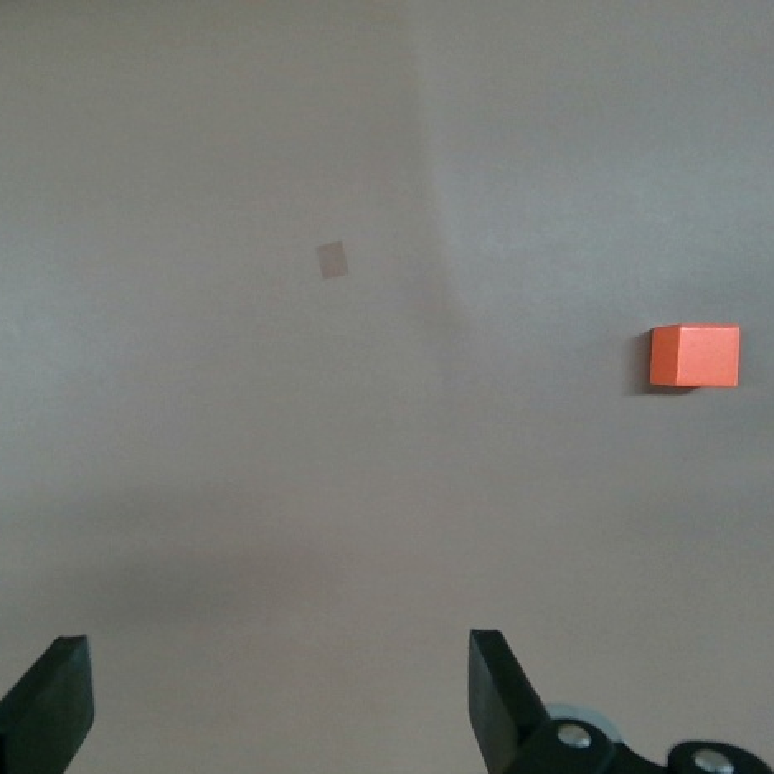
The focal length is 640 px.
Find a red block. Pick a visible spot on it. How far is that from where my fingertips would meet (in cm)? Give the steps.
Where the fingertips would meet: at (283, 645), depth: about 16.4 cm
Red block: at (693, 355), depth: about 50.6 cm
Ahead = object depth - fingertip depth = 50.6 - 16.4 = 34.2 cm
Right of the fingertips: about 30.5 cm
Down from the fingertips: about -10.0 cm
Distance = sqrt(ahead^2 + right^2 + down^2) = sqrt(34.2^2 + 30.5^2 + (-10.0)^2) = 46.9 cm
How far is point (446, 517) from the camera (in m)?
0.571
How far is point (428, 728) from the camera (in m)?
0.585
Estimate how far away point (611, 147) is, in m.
0.541
